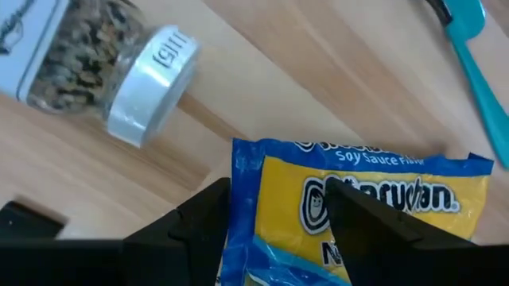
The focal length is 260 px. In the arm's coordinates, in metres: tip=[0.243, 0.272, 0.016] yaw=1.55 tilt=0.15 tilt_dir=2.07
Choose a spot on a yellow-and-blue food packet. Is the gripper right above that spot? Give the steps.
Yellow-and-blue food packet: at (280, 253)
Spot straight below the gripper: (279, 188)
Offset right in the image ≈ -0.002 m
Offset up in the image ≈ -0.023 m
Image right, in the arm's axes = (cos(yaw), sin(yaw)) = (cos(1.55), sin(1.55)) = (0.021, 1.000)
Image up, in the arm's axes = (-sin(yaw), cos(yaw)) = (-1.000, 0.021)
Move = offset right × image right + offset up × image up = -0.002 × (0.021, 1.000) + (-0.023) × (-1.000, 0.021) = (0.023, -0.002) m
Goal = tip + move = (0.243, 0.272) + (0.023, -0.002) = (0.266, 0.270) m
Length of the move = √(0.023² + (-0.002)²) = 0.023 m
Lined up (within 0.02 m)? 0.023 ≥ 0.02, so no
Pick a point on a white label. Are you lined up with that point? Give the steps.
White label: at (25, 14)
Spot straight below the gripper: (279, 188)
Offset right in the image ≈ -0.072 m
Offset up in the image ≈ 0.062 m
Image right, in the arm's axes = (cos(yaw), sin(yaw)) = (cos(1.55), sin(1.55)) = (0.021, 1.000)
Image up, in the arm's axes = (-sin(yaw), cos(yaw)) = (-1.000, 0.021)
Move = offset right × image right + offset up × image up = -0.072 × (0.021, 1.000) + 0.062 × (-1.000, 0.021) = (-0.064, -0.071) m
Goal = tip + move = (0.243, 0.272) + (-0.064, -0.071) = (0.179, 0.201) m
Length of the move = √((-0.064)² + (-0.071)²) = 0.096 m
Lined up (within 0.02 m)? 0.096 ≥ 0.02, so no
